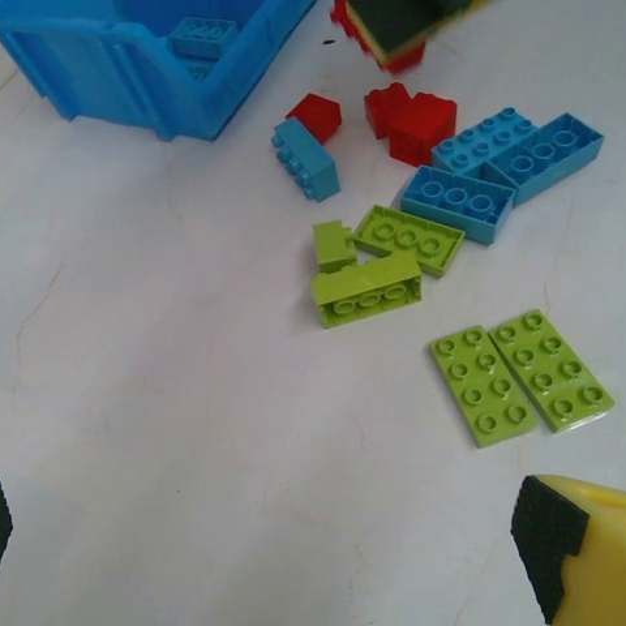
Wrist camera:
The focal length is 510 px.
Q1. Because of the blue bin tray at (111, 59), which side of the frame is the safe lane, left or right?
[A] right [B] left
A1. A

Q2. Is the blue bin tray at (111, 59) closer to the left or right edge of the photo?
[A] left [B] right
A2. A

